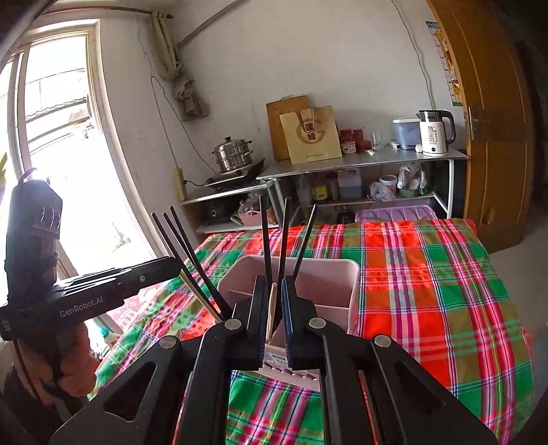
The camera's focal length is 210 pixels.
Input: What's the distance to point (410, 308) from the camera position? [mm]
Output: 256
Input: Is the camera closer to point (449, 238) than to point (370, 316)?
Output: no
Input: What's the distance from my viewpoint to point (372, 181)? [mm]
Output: 1325
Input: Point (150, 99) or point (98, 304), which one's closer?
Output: point (98, 304)
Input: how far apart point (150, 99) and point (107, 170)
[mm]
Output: 579
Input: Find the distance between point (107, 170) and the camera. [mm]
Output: 1050
